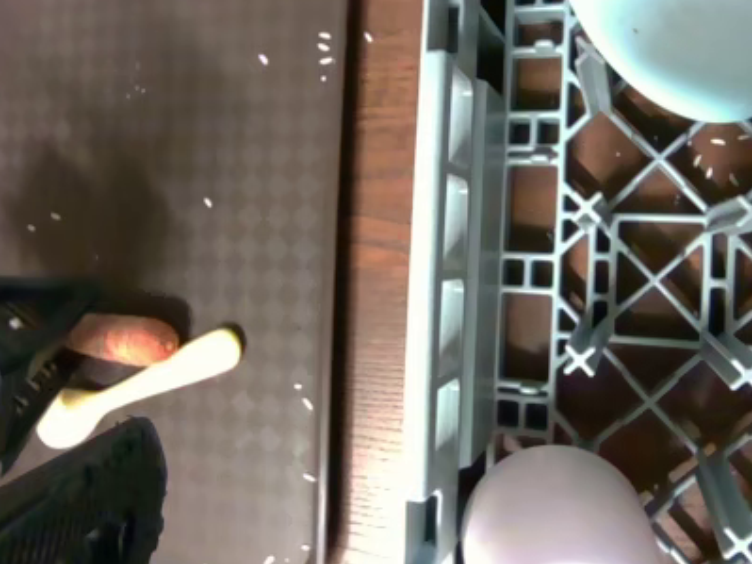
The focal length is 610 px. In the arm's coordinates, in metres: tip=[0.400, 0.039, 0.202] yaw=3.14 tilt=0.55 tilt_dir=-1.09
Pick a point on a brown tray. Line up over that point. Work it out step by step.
Brown tray: at (138, 108)
Where the gripper would land: (567, 344)
Error right in the picture ~ -0.258 m
Error up in the picture ~ 0.132 m
Picture right, in the arm's axes = (cos(yaw), sin(yaw)) = (cos(3.14), sin(3.14)) = (-1.000, 0.002)
Picture up, in the arm's axes = (-sin(yaw), cos(yaw)) = (-0.002, -1.000)
Move = error right * picture right + error up * picture up = -0.258 * (-1.000, 0.002) + 0.132 * (-0.002, -1.000) = (0.258, -0.133) m
Target = tip + move = (0.400, 0.039) + (0.258, -0.133) = (0.658, -0.094) m
Distance to move = sqrt(0.258**2 + (-0.133)**2) = 0.290 m
Already lined up (within 0.02 m)? 0.290 >= 0.02, so no
